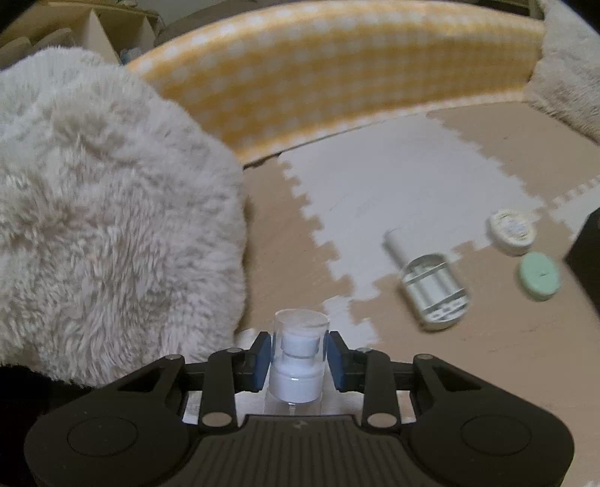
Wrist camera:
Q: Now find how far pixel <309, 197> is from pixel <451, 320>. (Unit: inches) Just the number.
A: 8.7
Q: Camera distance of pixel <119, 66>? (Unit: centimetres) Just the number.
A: 19.8
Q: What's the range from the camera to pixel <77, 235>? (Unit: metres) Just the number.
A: 0.127
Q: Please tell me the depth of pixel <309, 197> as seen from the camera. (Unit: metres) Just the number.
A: 0.339
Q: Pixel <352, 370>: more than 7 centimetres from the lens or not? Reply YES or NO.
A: YES.
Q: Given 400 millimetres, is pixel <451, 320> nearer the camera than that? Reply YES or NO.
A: YES.
